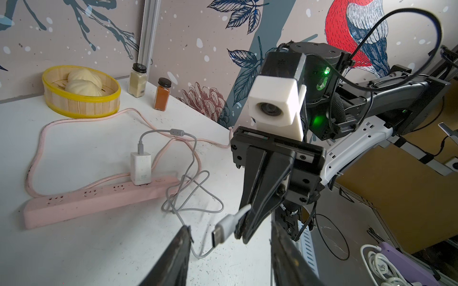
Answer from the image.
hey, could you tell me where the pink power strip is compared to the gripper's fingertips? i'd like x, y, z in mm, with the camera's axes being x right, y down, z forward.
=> (-265, 47, 141)
